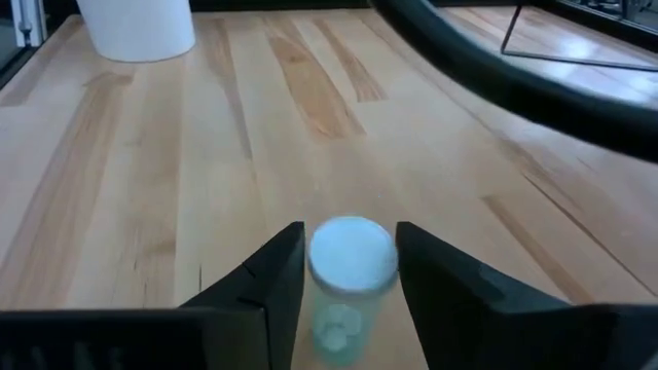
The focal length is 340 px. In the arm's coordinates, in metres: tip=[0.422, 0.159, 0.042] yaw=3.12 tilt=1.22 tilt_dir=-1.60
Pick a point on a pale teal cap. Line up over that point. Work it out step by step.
Pale teal cap: pixel (352, 253)
Where the gripper would land: (358, 238)
Gap right in the image ≈ -0.003 m
Gap up in the image ≈ -0.010 m
Image right, in the arm's axes = (cos(yaw), sin(yaw)) = (cos(3.12), sin(3.12)) = (-1.000, 0.022)
Image up, in the arm's axes = (-sin(yaw), cos(yaw)) = (-0.022, -1.000)
Move = gap right × image right + gap up × image up = -0.003 × (-1.000, 0.022) + (-0.010) × (-0.022, -1.000) = (0.003, 0.010) m
Target = tip + move = (0.422, 0.159) + (0.003, 0.010) = (0.425, 0.169) m
Distance to move = √(0.003² + 0.010²) = 0.010 m
Lined up already (within 0.02 m)? 0.010 < 0.02, so yes
